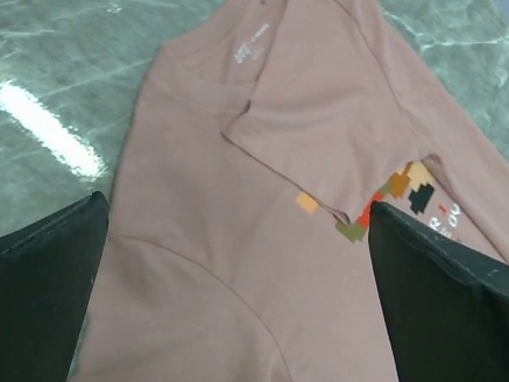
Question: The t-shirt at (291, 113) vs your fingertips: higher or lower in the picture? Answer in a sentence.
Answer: The t-shirt at (291, 113) is higher in the picture.

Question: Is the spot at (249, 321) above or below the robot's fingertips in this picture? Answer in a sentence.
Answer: The spot at (249, 321) appears below the robot's fingertips in the picture.

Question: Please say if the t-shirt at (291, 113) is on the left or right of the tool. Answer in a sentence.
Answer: In the photo, the t-shirt is found to the right of the gripper.

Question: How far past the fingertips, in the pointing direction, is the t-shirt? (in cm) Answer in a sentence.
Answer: The t-shirt lies ahead of the gripper tips, along the gripper axis, by 21.4 centimetres.

